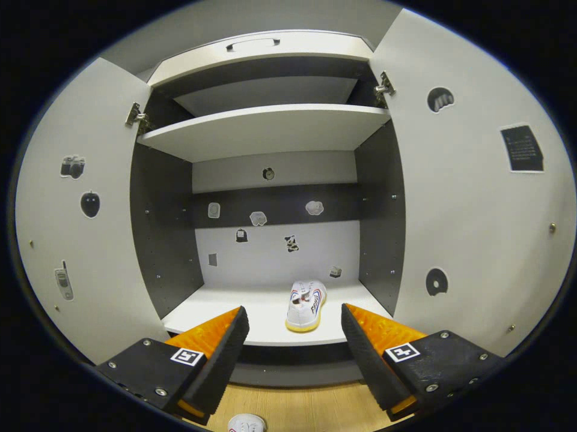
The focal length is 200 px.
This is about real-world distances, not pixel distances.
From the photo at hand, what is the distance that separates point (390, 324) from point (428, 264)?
15.4 cm

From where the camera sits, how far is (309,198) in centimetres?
55.3

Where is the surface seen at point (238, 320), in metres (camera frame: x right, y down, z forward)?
(-0.039, 0.092, 0.123)

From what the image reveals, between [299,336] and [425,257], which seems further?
[299,336]

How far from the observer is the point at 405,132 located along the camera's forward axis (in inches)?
8.60

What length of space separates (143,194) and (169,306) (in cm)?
32.2

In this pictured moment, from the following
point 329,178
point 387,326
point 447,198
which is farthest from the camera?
point 329,178

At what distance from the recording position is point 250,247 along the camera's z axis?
563 mm

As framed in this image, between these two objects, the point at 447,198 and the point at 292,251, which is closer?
the point at 447,198

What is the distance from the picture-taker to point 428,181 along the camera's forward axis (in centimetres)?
19.2

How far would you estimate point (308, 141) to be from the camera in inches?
17.90

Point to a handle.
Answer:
[256, 43]

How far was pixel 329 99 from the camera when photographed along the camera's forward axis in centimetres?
46.8

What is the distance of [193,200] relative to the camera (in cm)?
55.3

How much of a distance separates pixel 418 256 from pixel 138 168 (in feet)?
1.823

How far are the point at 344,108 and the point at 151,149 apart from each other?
1.416ft

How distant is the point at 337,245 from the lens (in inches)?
21.98

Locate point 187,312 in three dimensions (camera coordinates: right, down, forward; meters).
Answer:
(-0.257, 0.276, 0.369)
